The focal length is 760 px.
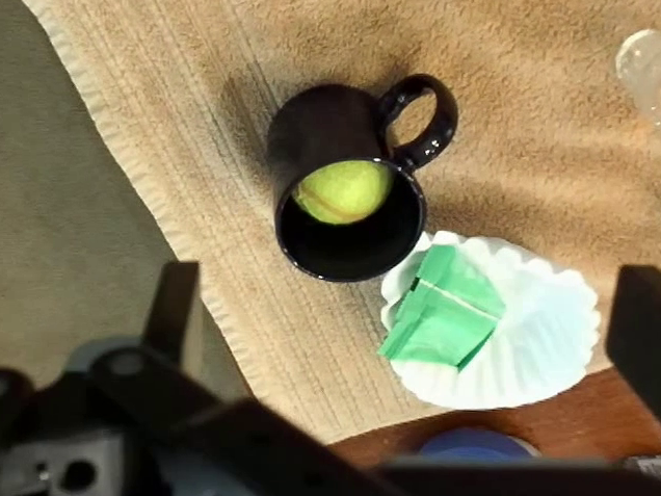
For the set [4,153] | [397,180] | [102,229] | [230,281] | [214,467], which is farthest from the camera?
[102,229]

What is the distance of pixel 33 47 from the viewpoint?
47.30 inches

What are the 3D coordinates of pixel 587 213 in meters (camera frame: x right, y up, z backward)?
(0.175, 0.024, -0.543)

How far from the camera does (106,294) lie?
4.872 feet

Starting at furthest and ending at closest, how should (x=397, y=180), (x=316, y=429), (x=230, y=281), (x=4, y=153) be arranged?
1. (x=4, y=153)
2. (x=316, y=429)
3. (x=230, y=281)
4. (x=397, y=180)

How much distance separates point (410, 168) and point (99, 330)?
124.7 centimetres

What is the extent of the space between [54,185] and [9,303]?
28.7cm

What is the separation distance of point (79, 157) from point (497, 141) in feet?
3.269

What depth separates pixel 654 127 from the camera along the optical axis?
50.7cm

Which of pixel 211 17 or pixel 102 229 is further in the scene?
pixel 102 229

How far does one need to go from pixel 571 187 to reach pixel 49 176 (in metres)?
1.053

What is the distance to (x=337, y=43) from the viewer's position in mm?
449

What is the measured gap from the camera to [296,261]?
424 millimetres

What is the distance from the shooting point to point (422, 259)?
0.523 m

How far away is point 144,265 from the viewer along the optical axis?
4.796 feet

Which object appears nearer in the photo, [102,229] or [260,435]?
[260,435]

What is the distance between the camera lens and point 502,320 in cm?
56.7

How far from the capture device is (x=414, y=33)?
1.481ft

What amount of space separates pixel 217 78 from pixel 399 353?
220mm

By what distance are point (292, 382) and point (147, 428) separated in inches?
19.88

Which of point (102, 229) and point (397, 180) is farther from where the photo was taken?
point (102, 229)

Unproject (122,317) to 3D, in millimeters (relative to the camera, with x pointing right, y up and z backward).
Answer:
(-422, -141, -1516)

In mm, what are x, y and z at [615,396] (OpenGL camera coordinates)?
(231, -121, -658)
